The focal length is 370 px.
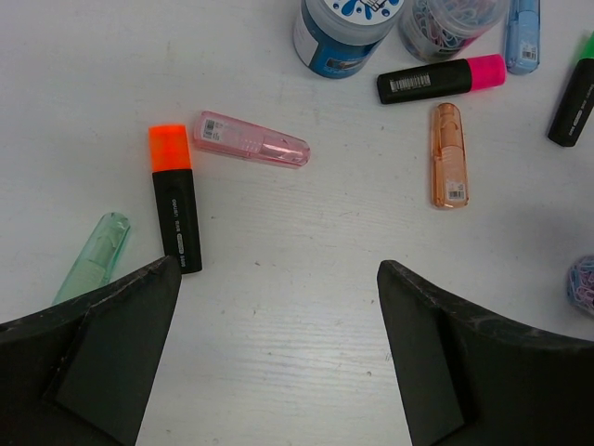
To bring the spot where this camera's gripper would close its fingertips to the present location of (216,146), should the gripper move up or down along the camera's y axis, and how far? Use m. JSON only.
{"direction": "up", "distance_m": 0.074}

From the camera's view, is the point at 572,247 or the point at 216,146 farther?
the point at 572,247

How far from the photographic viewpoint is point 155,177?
0.25 meters

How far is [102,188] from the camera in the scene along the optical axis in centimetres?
25.9

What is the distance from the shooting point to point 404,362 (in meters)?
0.12

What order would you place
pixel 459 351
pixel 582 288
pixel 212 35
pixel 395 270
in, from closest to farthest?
pixel 459 351 → pixel 395 270 → pixel 212 35 → pixel 582 288

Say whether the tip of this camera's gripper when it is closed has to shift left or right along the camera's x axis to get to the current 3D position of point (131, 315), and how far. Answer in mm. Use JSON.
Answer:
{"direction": "left", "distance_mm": 42}

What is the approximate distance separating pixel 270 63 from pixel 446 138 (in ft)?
0.49

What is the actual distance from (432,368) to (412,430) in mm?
30

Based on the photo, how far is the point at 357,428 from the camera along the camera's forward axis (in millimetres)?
279

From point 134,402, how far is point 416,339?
8.7cm

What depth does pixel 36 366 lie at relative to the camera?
0.07 meters

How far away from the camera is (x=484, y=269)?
300 millimetres

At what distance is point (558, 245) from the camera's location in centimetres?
31.2

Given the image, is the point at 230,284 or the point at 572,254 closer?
the point at 230,284

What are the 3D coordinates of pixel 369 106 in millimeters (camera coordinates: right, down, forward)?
(64, -96, 291)

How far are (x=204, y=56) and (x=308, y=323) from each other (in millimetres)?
217

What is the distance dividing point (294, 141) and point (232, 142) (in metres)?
0.05

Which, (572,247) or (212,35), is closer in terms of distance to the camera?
(212,35)

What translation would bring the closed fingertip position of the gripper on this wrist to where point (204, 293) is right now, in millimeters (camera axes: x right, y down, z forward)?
(-57, 32, 117)

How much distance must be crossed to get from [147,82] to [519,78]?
0.31 m

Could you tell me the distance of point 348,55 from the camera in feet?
0.82

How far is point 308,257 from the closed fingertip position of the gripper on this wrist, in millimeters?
131

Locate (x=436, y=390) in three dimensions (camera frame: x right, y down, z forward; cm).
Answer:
(3.7, 4.1, 9.0)

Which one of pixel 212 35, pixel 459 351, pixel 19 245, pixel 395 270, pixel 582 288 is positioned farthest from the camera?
pixel 582 288

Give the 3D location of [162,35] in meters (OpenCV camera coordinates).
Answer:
(-0.095, -0.142, 0.270)

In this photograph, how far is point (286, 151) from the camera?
0.881 ft
